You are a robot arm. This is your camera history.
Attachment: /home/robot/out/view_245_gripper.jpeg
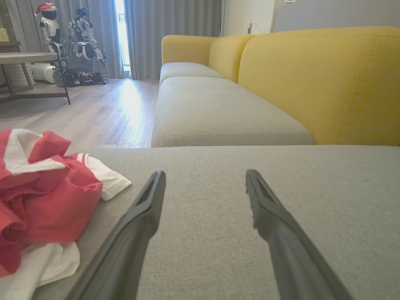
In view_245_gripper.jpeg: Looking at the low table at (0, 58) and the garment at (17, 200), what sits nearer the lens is the garment.
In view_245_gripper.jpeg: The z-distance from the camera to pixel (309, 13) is 1.24 metres.
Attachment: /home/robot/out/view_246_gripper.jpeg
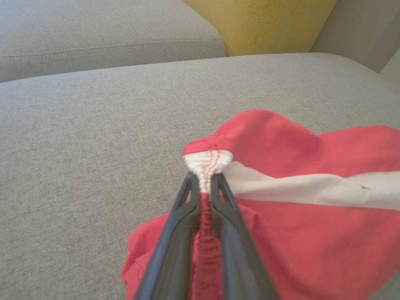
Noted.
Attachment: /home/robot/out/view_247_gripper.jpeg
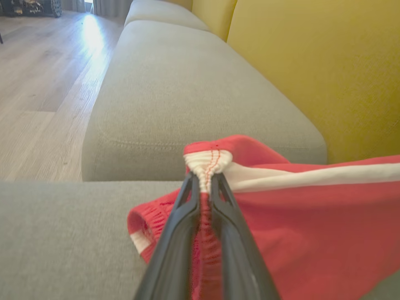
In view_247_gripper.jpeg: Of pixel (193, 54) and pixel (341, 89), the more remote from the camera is pixel (193, 54).
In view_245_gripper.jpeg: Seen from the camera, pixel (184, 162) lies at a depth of 0.40 metres.
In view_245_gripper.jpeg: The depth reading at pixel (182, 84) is 1.22 metres.
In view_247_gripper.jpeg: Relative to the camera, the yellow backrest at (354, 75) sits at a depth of 0.48 metres.
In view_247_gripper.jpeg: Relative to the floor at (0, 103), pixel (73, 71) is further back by 0.39 metres.
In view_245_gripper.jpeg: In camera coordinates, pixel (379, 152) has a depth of 0.48 metres.
